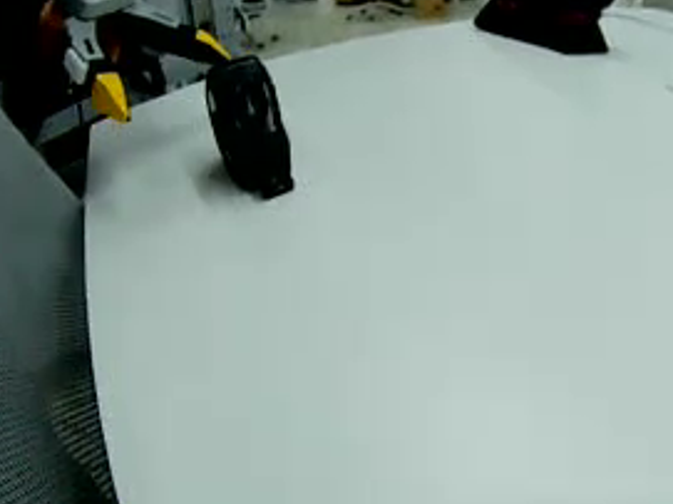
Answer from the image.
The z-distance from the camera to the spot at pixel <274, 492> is 17.6 cm.
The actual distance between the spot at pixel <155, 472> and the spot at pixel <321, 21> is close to 404.6 cm.
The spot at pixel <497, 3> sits 73.6 cm from the camera.
